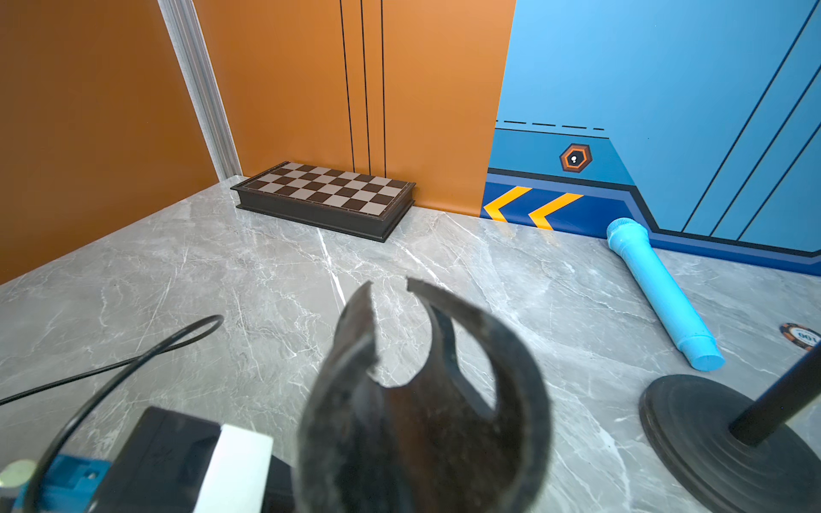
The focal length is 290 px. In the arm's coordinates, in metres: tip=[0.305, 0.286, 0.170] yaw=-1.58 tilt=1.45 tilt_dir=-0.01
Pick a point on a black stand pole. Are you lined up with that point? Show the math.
Black stand pole: pixel (722, 440)
Spot straight below the gripper: below the picture
Gap right in the picture ≈ 0.243 m
Gap up in the picture ≈ 0.060 m
Picture right, in the arm's axes = (cos(yaw), sin(yaw)) = (cos(-1.58), sin(-1.58)) = (-0.009, -1.000)
Picture up, in the arm's axes = (-sin(yaw), cos(yaw)) = (1.000, -0.009)
Move = gap right * picture right + gap up * picture up = 0.243 * (-0.009, -1.000) + 0.060 * (1.000, -0.009) = (0.058, -0.244) m
New position = tip + move = (0.305, 0.286) + (0.058, -0.244) = (0.363, 0.042) m
Length of the move = sqrt(0.058^2 + (-0.244)^2) = 0.251 m
Lined up (within 0.02 m)? 0.251 >= 0.02, so no
